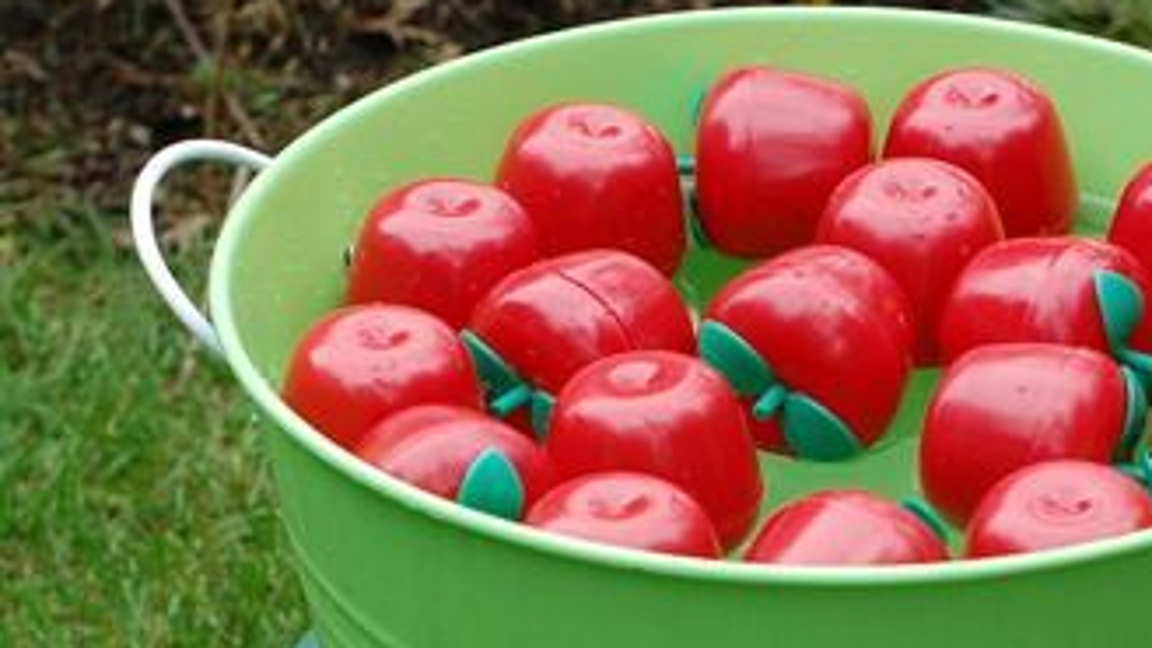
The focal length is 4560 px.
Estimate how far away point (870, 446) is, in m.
1.76
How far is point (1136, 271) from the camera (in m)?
1.75
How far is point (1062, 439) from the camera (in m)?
1.65
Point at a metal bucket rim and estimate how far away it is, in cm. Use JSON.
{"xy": [828, 572], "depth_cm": 148.0}
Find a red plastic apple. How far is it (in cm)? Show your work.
Position in the image: (568, 327)
Edges: (477, 362), (670, 285)
Size in pixels = √((670 - 477)² + (362 - 285)²) = 208 px
True size ≈ 7.8 cm
Distance = focal length · true size / size in pixels = 4560 · 7.8 / 208 = 171.0 cm
